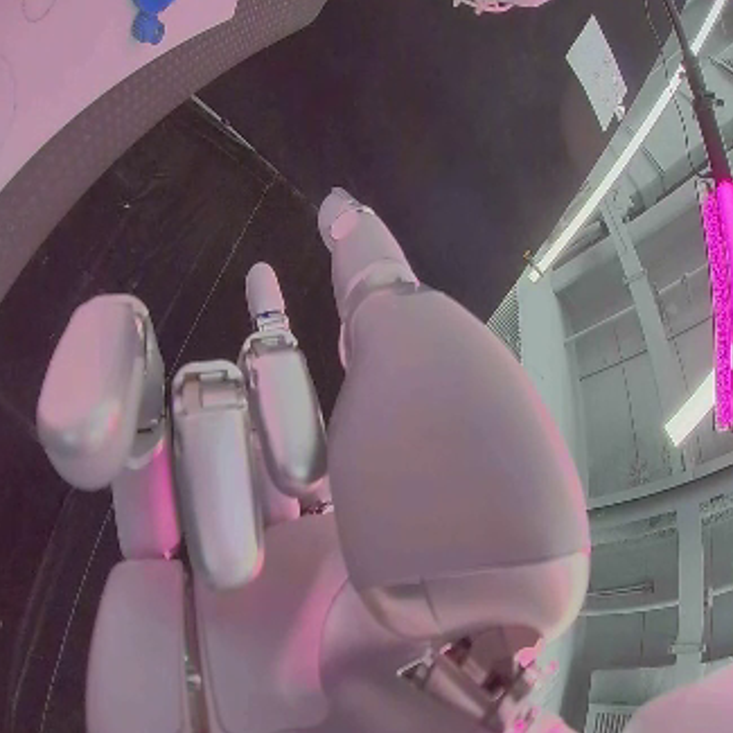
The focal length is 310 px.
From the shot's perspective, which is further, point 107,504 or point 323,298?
point 323,298

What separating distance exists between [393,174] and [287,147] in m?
0.349

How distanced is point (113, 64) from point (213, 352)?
60.9 cm

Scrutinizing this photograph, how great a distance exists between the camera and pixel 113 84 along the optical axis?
14.5cm

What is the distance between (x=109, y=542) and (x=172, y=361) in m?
0.376

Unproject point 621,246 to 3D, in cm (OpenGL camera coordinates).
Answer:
(213.8, 73.6, -194.6)

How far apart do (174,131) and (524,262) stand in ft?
4.171

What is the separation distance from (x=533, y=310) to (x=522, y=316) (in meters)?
0.265

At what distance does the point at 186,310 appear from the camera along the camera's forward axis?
0.663m

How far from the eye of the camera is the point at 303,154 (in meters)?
0.840

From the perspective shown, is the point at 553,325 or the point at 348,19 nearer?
the point at 348,19

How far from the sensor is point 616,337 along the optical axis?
91.62 inches

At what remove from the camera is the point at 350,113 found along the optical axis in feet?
2.598

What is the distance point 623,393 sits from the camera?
218.8cm

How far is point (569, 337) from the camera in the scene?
2.581 metres

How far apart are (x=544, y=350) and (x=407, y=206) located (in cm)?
183.7

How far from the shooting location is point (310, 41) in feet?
2.182

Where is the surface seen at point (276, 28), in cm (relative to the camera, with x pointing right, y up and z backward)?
(-14.8, 45.3, -36.7)

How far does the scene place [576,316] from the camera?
2.659 meters

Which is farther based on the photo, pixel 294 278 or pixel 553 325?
pixel 553 325

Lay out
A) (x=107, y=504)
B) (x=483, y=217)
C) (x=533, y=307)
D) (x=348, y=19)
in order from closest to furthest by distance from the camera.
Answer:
(x=107, y=504), (x=348, y=19), (x=483, y=217), (x=533, y=307)

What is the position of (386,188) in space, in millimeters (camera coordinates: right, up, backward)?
(71, 467, -928)

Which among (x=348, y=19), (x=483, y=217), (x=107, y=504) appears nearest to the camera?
(x=107, y=504)
